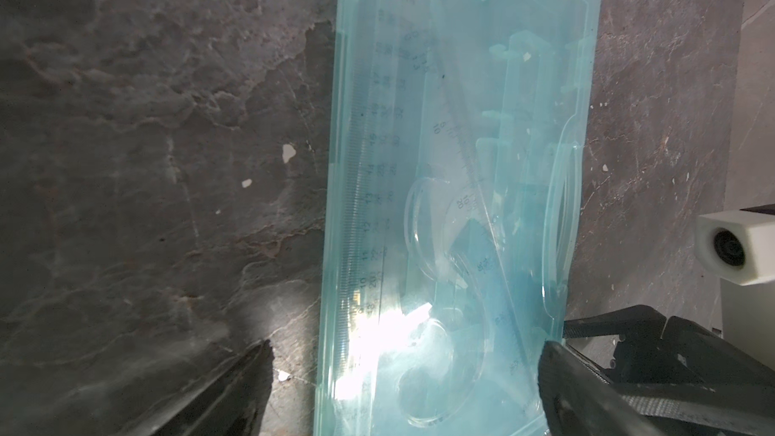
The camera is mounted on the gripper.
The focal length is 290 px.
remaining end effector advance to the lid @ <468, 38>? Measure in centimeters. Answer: Roughly 9.0 centimeters.
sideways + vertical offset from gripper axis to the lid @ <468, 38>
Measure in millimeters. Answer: Move the gripper 29 millimeters right and 92 millimeters up.
